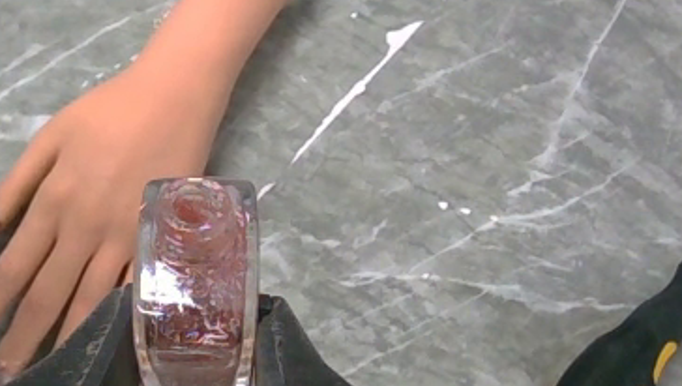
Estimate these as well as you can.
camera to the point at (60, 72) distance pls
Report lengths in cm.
41.4 centimetres.
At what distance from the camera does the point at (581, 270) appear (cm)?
38.7 centimetres.
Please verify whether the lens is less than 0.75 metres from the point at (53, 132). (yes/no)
Yes.
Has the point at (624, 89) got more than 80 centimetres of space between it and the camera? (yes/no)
No.
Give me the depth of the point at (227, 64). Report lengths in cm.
38.1 centimetres.
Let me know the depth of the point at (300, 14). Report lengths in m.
0.428 metres.
